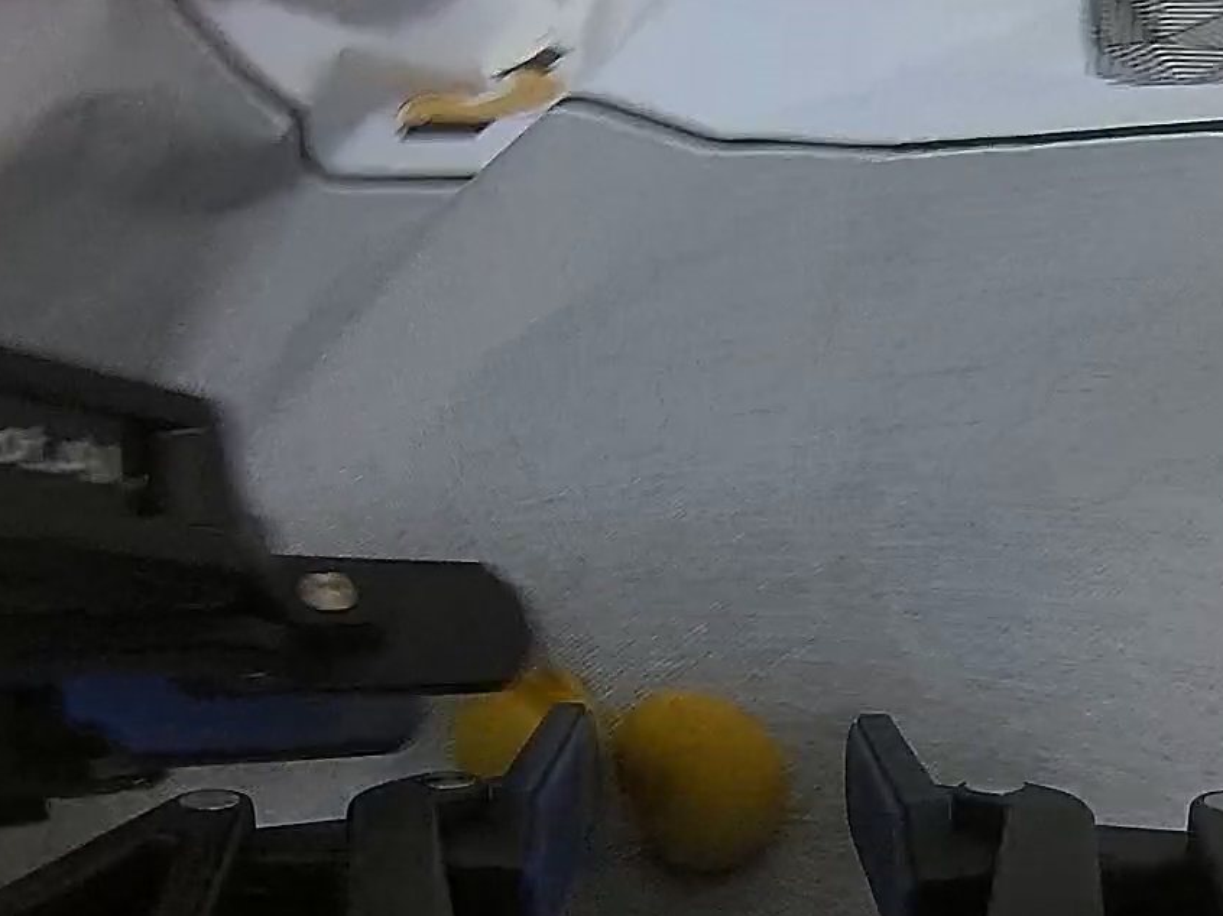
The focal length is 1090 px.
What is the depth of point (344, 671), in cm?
12.6
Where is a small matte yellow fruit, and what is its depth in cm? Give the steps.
Pixel: (704, 775)
Opposite edges: (670, 691), (740, 864)
Apparent size = sqrt((740 - 670)^2 + (864 - 691)^2) = 187 px
True size: about 3.0 cm
Distance from the camera = focal length * true size / apparent size = 1090 * 3.0 / 187 = 17.5 cm
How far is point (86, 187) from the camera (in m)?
0.242
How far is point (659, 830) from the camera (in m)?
0.165
